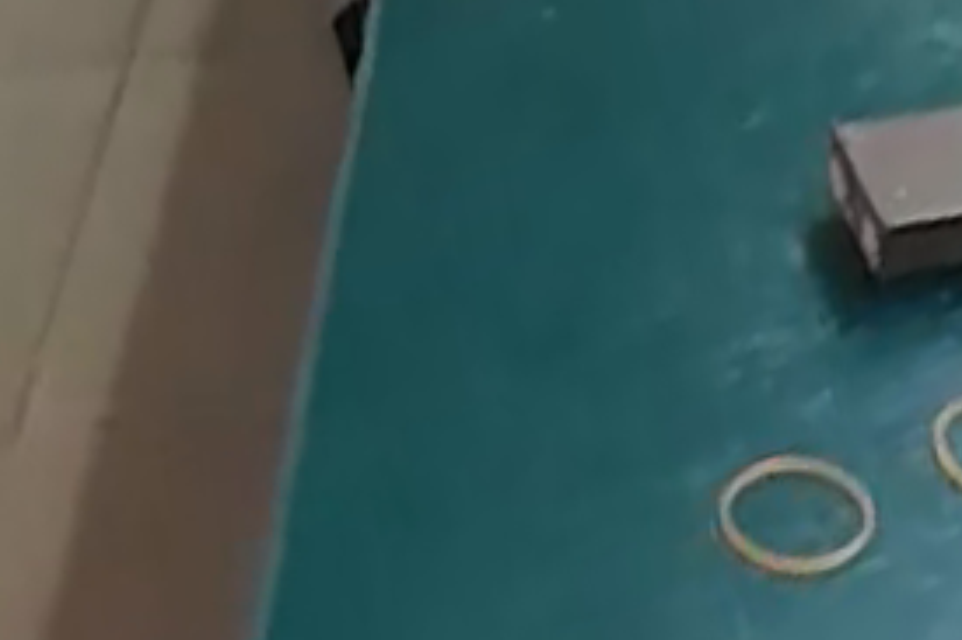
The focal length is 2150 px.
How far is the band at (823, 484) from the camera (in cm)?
41.9
